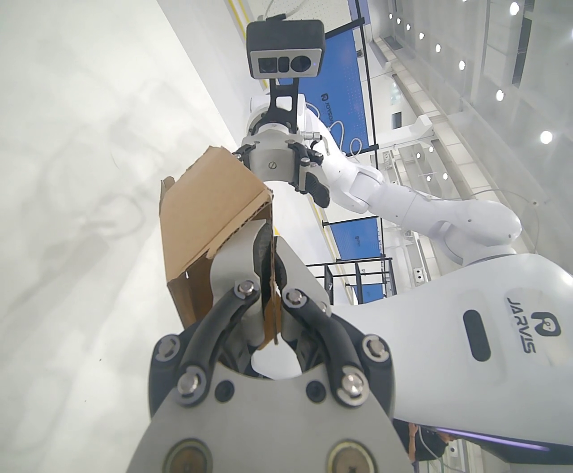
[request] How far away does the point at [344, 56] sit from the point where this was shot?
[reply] Around 2.213 m.
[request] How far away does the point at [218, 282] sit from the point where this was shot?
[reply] Around 0.099 m.
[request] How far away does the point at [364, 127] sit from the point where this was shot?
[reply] Around 2.718 m.
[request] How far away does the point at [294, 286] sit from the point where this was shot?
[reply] Around 0.095 m.
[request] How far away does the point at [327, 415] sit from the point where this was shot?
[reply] Around 0.052 m.
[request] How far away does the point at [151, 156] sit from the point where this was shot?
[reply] Around 0.352 m.
